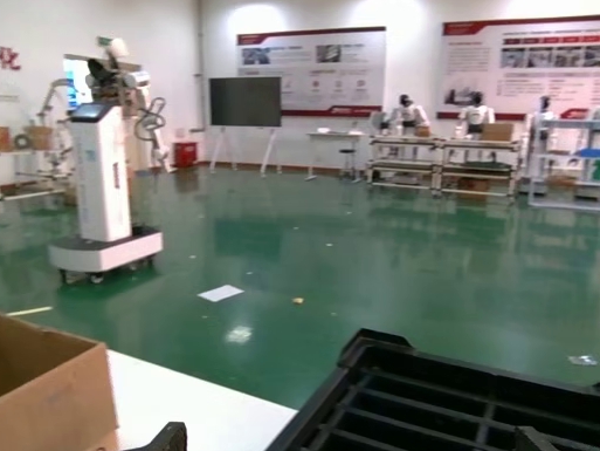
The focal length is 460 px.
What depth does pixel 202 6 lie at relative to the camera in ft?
26.275

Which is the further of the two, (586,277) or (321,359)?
(586,277)

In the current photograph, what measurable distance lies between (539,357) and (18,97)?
671.2 cm

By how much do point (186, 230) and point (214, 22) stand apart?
4.915 metres

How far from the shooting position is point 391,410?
1.597ft

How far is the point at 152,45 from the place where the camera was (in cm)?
761.1

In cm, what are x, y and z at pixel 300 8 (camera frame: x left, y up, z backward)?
(-0.6, 339.5, -727.3)

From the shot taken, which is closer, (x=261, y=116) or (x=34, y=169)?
(x=34, y=169)

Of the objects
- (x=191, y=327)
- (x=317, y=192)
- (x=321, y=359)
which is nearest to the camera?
(x=321, y=359)

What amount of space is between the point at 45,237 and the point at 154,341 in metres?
2.437

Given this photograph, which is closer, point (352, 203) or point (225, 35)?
point (352, 203)

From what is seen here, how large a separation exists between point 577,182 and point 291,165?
4.161 meters

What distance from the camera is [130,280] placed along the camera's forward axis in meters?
3.231

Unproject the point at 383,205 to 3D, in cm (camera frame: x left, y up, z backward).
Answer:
(-100.2, 23.7, -549.6)

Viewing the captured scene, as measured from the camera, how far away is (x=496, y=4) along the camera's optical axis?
20.124 feet

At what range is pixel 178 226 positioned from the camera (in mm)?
4573

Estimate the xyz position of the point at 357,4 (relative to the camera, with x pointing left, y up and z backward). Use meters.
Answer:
(-0.863, 3.310, -6.899)

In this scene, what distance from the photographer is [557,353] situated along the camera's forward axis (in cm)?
223.5

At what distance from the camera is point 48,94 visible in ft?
20.912

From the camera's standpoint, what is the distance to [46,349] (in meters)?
0.601

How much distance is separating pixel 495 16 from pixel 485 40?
1.064 feet

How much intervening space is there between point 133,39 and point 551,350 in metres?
7.317

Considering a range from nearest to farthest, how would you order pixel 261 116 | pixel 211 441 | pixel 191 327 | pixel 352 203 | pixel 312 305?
pixel 211 441, pixel 191 327, pixel 312 305, pixel 352 203, pixel 261 116
